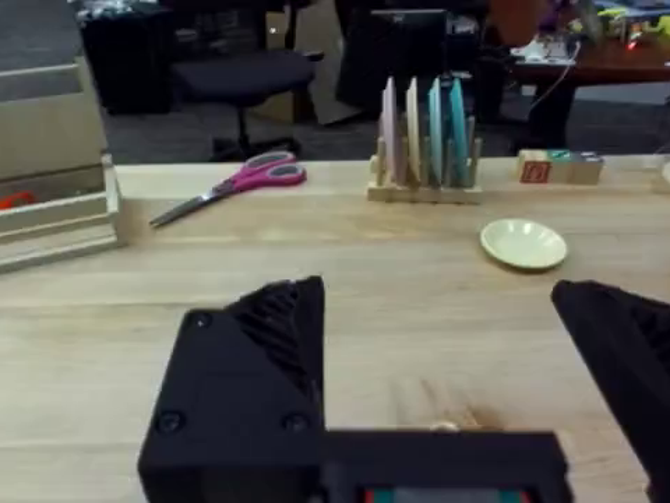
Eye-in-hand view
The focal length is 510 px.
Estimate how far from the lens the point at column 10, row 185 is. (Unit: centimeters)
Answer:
53.6 centimeters
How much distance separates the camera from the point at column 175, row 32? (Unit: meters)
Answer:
2.652 meters
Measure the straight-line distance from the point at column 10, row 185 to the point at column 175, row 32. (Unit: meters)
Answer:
2.421 meters
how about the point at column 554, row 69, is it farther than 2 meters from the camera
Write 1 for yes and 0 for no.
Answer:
0
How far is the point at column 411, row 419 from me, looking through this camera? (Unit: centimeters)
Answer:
34.6 centimeters
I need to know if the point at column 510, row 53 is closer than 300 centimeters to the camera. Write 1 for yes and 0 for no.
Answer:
1
